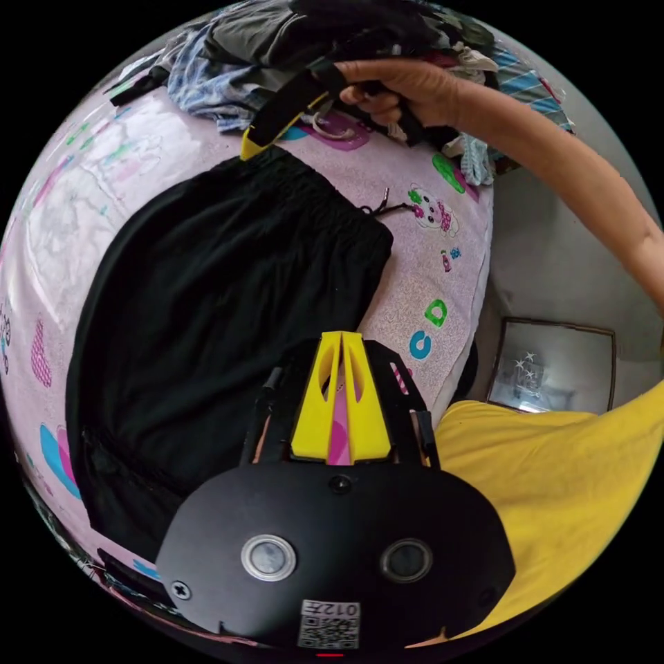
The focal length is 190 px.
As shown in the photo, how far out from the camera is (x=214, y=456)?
19.2 cm

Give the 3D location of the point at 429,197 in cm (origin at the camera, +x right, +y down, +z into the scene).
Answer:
(24.4, -36.1, 39.2)

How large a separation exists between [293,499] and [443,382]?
42.1 cm

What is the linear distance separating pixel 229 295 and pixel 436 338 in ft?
1.20

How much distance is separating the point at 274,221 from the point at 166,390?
0.795ft

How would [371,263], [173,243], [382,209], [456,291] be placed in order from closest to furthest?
[173,243], [371,263], [382,209], [456,291]

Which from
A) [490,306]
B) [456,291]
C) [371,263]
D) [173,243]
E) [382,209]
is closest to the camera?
[173,243]

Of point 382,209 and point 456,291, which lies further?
point 456,291

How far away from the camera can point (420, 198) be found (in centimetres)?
37.8

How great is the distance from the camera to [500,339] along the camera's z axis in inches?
94.86

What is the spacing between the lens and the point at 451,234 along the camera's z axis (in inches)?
16.24

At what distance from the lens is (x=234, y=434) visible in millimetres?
204

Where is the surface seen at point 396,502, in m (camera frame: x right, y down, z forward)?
(0.017, 0.046, 0.042)

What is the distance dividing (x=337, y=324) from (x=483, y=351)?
274.6 cm

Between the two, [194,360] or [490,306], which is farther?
[490,306]

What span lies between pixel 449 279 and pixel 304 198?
35.4 cm

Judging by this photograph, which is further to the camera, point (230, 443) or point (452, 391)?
point (452, 391)

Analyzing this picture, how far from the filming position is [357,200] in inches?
12.04

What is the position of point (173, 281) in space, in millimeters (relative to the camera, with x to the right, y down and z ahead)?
(-181, -63, 171)

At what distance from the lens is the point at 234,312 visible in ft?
0.67

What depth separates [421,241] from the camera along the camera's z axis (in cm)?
36.3

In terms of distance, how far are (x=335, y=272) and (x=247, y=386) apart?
17.8cm

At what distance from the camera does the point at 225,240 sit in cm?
19.3
